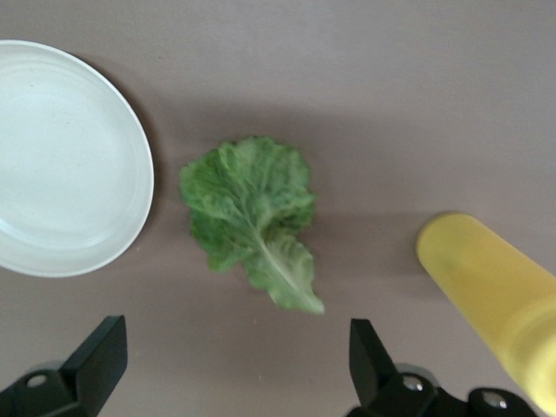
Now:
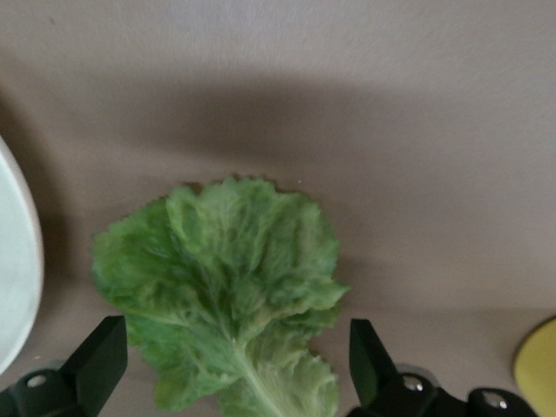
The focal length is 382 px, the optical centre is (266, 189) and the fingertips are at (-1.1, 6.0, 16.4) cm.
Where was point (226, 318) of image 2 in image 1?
[249, 214]
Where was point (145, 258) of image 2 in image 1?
[205, 182]
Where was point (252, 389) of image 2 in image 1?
[265, 258]
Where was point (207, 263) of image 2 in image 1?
[239, 182]
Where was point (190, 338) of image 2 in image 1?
[228, 231]
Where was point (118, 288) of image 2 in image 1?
[193, 196]
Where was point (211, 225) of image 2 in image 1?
[242, 161]
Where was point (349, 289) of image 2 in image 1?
[315, 196]
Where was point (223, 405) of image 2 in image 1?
[247, 268]
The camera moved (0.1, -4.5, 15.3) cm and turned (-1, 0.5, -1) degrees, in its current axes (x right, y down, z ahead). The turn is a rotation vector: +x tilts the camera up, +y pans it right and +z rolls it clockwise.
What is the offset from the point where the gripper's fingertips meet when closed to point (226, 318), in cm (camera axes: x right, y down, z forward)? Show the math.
In image 1: (249, 214)
Lens distortion: small
With the camera's turn undone = (249, 214) rotated by (1, -0.5, 1) degrees = (245, 207)
Disparity in y = 207 − 318 = -111 px
Pixels from centre = 207 − 189 = 18 px
Depth = (focal length × move down − pixels from centre × move ahead) / disparity = (382 × (-4.5) − 18 × 15.3) / (-111) = (-1719 − 275.4) / (-111) = -1994.4 / (-111) = 18.0 cm
Right of the camera = (x − centre x) × depth / focal length = (226 − 266) × 18.0 / 382 = -1.9 cm
Down from the camera = (y − centre y) × depth / focal length = (318 − 189) × 18.0 / 382 = 6.1 cm
Offset = (right, down, depth) − fingertips = (-1.9, 6.1, 18.0) − (-1.1, 6.0, 16.4) = (-0.8, 0.1, 1.6) cm
Between the fingers? no
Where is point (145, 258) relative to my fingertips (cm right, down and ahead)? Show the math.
In image 1: (205, 182)
Lens distortion: small
With the camera's turn undone = (205, 182) rotated by (1, -0.5, 1) degrees = (202, 174)
Disparity in y = 174 − 258 = -84 px
Pixels from centre = 174 − 189 = -15 px
Depth = (focal length × move down − pixels from centre × move ahead) / disparity = (382 × (-4.5) − (-15) × 15.3) / (-84) = (-1719 − (-229.5)) / (-84) = -1489.5 / (-84) = 17.7 cm
Right of the camera = (x − centre x) × depth / focal length = (145 − 266) × 17.7 / 382 = -5.6 cm
Down from the camera = (y − centre y) × depth / focal length = (258 − 189) × 17.7 / 382 = 3.2 cm
Offset = (right, down, depth) − fingertips = (-5.6, 3.2, 17.7) − (-1.1, 6.0, 16.4) = (-4.5, -2.8, 1.3) cm
Between the fingers? no
